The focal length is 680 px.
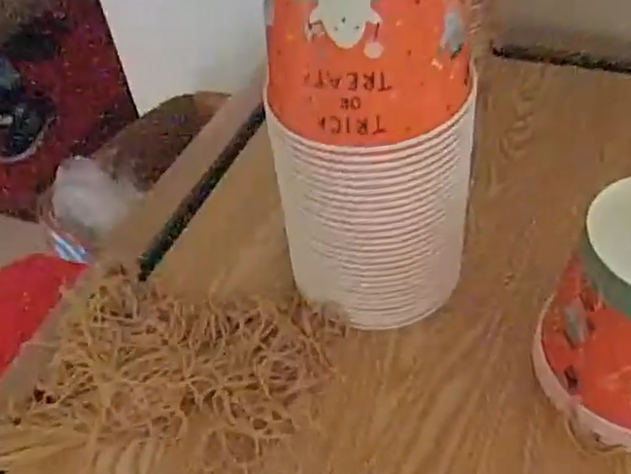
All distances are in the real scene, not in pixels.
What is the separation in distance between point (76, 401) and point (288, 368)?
181 mm

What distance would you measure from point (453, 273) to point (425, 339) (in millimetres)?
67

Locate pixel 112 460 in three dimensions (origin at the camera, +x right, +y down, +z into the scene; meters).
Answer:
(-0.165, 0.182, 0.552)

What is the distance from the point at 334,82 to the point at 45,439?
1.230 feet

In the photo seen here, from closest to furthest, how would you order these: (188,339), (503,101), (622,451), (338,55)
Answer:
(338,55), (622,451), (188,339), (503,101)

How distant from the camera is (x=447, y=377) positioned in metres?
0.584

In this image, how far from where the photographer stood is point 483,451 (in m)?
0.540

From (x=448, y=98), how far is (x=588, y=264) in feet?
0.503

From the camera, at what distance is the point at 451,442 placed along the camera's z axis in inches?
21.47

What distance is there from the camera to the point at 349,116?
1.529 ft

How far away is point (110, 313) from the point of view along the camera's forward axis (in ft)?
2.025

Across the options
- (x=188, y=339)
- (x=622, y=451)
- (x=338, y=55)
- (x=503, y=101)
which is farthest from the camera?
(x=503, y=101)

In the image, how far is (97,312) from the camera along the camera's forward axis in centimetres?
61.8

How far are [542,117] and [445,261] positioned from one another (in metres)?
0.310

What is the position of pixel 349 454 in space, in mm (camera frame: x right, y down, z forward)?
(27, 171, 537)

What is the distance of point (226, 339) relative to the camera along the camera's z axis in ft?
1.978

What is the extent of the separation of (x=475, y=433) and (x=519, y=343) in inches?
3.66

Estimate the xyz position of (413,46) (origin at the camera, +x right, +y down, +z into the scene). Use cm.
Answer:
(6.4, -12.4, 43.8)

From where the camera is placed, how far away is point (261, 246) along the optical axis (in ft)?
2.297

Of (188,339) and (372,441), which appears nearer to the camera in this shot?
(372,441)

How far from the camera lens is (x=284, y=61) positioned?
470 mm

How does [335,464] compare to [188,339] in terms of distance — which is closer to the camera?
[335,464]

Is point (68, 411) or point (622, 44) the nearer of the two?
point (68, 411)
